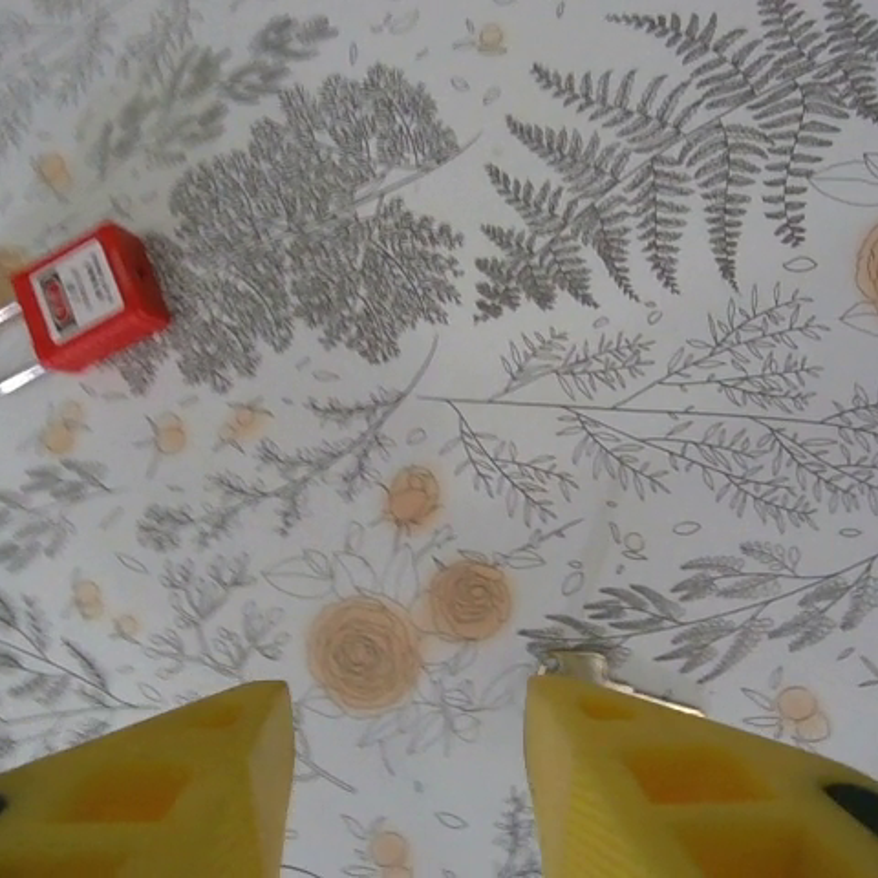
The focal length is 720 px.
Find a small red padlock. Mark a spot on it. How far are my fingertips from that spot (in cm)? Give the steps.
Where the fingertips would meet: pixel (409, 710), depth ~ 9.3 cm
Small red padlock: pixel (88, 302), depth ~ 25.1 cm
Ahead = object depth - fingertip depth = 25.1 - 9.3 = 15.8 cm
Right of the fingertips ~ -11.1 cm
Down from the fingertips ~ -8.3 cm
Total distance = sqrt(ahead**2 + right**2 + down**2) = sqrt(15.8**2 + (-11.1)**2 + (-8.3)**2) = 21.0 cm
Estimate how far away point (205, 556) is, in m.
0.258
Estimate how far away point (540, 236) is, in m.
0.240
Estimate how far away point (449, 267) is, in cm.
24.6
